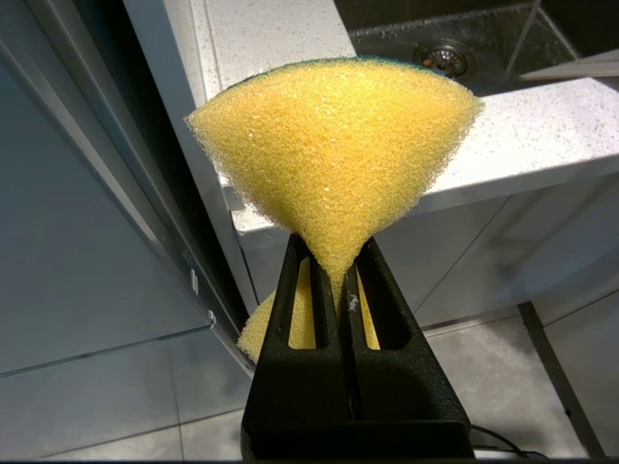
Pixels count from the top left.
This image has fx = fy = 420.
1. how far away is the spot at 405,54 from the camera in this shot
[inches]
32.3
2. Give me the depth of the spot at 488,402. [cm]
93.4
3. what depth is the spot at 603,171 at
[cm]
44.1
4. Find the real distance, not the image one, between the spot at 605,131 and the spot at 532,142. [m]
0.079
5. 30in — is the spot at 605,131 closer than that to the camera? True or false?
true
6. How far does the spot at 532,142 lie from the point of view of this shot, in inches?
16.7
